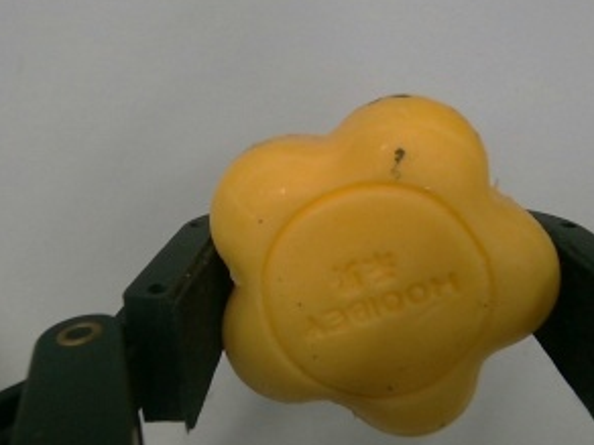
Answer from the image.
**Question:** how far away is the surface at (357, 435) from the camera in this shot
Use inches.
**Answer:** About 5.5 in from the camera.

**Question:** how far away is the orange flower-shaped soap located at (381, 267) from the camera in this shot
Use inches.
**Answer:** About 2.7 in from the camera.

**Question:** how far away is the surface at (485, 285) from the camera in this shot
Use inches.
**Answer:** About 2.7 in from the camera.

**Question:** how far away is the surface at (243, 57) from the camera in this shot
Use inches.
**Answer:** About 7.0 in from the camera.

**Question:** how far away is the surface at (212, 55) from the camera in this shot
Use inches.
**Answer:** About 7.0 in from the camera.

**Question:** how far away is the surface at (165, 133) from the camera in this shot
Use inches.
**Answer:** About 6.8 in from the camera.

